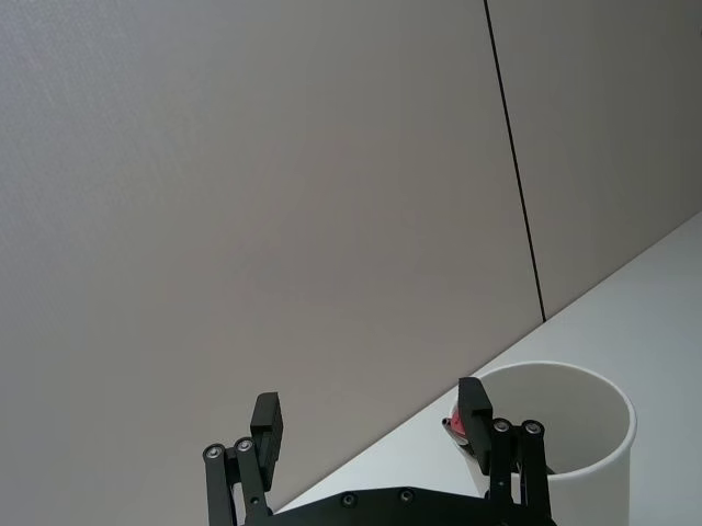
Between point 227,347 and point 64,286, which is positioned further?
point 227,347

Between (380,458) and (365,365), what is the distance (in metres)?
0.084

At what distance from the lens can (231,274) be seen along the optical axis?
31.9 centimetres

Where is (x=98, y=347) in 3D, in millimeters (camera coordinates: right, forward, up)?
(-167, 281, -60)

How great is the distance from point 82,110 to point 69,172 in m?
0.039

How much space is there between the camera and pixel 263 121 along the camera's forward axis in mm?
316

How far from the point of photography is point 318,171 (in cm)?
34.2

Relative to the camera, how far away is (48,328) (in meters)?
0.266

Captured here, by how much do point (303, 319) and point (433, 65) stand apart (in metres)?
0.250

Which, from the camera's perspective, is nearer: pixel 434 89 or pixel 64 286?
pixel 64 286

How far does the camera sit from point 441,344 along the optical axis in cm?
42.7

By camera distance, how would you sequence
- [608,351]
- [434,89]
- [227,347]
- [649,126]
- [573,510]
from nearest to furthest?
1. [573,510]
2. [227,347]
3. [434,89]
4. [608,351]
5. [649,126]

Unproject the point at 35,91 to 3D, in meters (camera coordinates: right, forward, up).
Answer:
(-0.184, 0.248, 0.096)

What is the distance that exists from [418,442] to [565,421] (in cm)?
16.8

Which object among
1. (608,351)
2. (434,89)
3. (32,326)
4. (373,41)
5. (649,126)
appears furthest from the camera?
(649,126)

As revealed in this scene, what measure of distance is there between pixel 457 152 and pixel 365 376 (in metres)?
0.224

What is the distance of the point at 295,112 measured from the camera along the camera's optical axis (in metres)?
0.327

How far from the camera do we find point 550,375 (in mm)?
249

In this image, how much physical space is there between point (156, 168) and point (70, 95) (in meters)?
0.061

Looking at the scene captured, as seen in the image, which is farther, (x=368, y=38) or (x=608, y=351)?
(x=608, y=351)

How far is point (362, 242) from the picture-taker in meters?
0.370

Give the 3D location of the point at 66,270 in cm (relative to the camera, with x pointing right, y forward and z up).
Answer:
(-17.8, 26.7, -0.9)

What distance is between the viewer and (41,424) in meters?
0.270
